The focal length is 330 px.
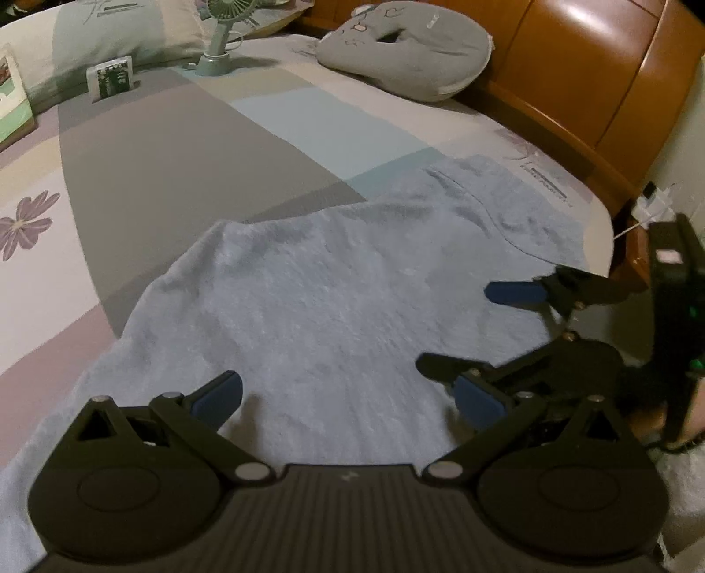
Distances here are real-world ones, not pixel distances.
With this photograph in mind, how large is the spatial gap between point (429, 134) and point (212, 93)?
1.107ft

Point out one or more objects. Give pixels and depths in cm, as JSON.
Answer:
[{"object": "glossy wooden headboard", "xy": [586, 66], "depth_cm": 39.0}]

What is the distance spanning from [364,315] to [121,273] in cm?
18.3

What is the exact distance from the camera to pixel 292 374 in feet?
0.603

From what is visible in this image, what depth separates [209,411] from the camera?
108 mm

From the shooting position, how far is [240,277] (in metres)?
0.211

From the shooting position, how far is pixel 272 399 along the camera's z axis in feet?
0.568

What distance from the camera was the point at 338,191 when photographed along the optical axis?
30.3cm

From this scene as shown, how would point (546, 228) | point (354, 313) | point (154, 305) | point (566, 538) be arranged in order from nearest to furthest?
1. point (566, 538)
2. point (154, 305)
3. point (354, 313)
4. point (546, 228)

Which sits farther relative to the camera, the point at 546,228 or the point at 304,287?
the point at 546,228

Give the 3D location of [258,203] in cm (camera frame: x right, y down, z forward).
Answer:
(-7.9, -8.3, 27.1)

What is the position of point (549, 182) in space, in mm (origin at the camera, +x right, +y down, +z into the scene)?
(327, -189, 441)

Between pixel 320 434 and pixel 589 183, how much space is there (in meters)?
0.681

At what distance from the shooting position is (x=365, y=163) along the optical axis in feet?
1.128

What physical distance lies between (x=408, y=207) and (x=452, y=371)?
0.161m

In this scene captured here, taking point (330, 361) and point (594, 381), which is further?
point (330, 361)

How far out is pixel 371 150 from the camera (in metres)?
0.367

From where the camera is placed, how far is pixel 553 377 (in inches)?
5.38
